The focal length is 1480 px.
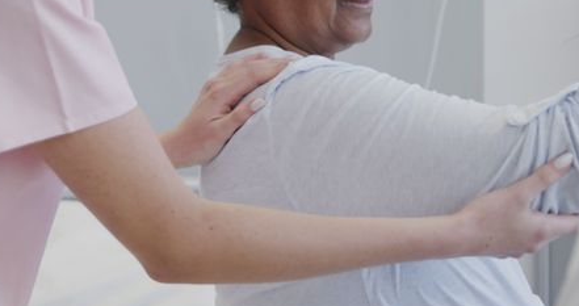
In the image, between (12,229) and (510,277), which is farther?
(510,277)

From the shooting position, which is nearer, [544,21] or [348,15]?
[348,15]

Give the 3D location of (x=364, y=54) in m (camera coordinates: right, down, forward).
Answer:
(0.15, -0.20, 2.95)

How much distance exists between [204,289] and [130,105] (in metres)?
1.61

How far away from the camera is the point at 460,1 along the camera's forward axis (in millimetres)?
2953

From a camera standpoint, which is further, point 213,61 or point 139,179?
point 213,61

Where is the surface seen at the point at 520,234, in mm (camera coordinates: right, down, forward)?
(210, 74, 1338)

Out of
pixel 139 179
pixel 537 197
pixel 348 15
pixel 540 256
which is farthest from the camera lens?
pixel 540 256

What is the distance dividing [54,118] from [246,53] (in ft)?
1.85

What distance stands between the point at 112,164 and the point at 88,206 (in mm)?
45

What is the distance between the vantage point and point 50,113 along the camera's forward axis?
3.49 ft

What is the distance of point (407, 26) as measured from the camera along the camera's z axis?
9.65ft

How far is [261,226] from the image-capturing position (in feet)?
3.89

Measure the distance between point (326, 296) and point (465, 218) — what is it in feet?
0.77

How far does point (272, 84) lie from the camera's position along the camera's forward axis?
151cm

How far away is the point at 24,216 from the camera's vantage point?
115 cm

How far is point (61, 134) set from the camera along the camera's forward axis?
107 cm

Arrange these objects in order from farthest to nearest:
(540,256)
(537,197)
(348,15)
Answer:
(540,256), (348,15), (537,197)

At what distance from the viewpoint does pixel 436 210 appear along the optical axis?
1.41 m

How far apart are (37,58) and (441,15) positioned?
6.41 feet

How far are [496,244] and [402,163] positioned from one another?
130 mm

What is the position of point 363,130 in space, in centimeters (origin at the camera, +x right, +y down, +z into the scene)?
(7, -2, 142)

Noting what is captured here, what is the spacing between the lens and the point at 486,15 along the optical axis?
3065mm
